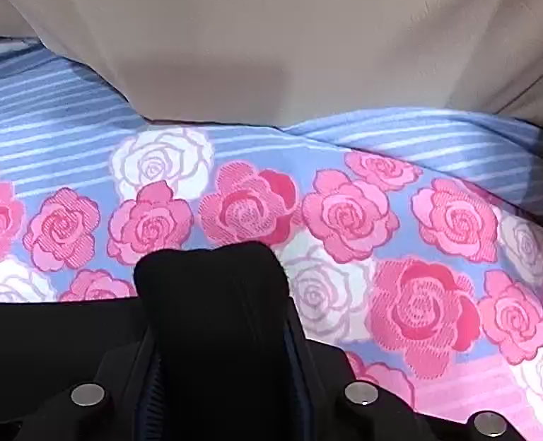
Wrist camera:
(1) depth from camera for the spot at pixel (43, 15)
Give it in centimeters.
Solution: I'd estimate 11.7 centimeters.
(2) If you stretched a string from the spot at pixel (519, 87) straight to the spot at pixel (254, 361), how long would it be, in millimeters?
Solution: Roughly 151 millimeters.
